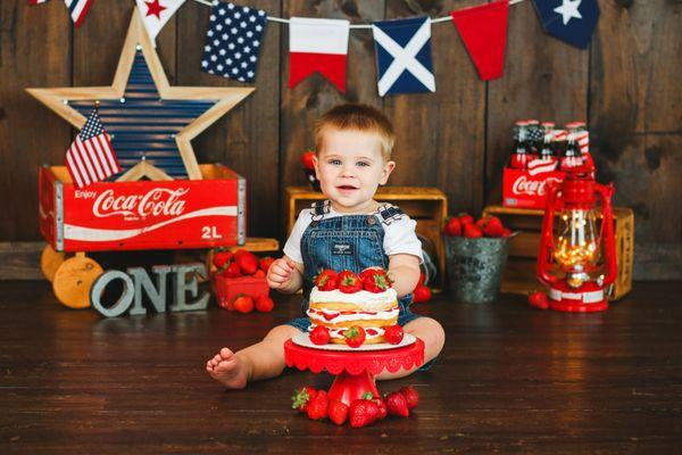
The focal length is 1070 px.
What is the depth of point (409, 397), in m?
2.268
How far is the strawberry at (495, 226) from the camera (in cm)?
360.4
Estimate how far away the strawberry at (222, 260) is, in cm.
349.6
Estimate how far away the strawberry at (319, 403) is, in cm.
219.7
